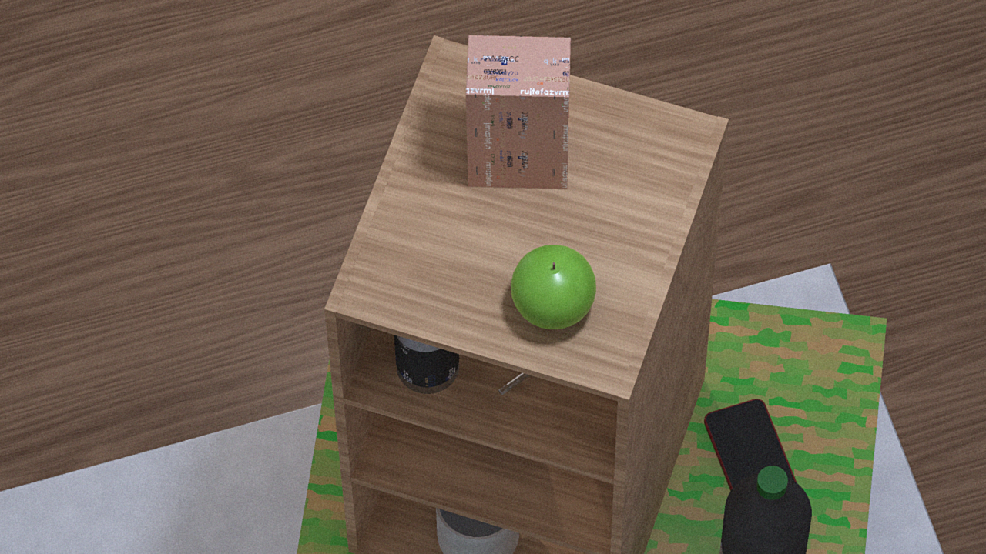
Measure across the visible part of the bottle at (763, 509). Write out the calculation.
Actual size ≈ 8.7 cm
Opposite edges: (724, 509), (811, 509)
Apparent size = 811 - 724 = 87 px
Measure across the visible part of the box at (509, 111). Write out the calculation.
Actual size ≈ 9.4 cm
Opposite edges: (466, 110), (568, 113)
Apparent size = √((568 - 466)² + (113 - 110)²) = 102 px
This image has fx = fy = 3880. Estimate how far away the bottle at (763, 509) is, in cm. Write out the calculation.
Distance = focal length × actual size / apparent size = 3880 × 8.7 / 87 = 388.0 cm
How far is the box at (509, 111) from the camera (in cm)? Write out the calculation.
Distance = focal length × actual size / apparent size = 3880 × 9.4 / 102 = 357.6 cm
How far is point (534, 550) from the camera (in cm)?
413.0
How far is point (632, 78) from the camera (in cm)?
537.8
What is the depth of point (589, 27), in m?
5.417
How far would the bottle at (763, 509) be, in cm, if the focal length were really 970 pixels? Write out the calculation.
Distance = focal length × actual size / apparent size = 970 × 8.7 / 87 = 97.0 cm
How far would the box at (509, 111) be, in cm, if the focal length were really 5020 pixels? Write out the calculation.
Distance = focal length × actual size / apparent size = 5020 × 9.4 / 102 = 462.6 cm
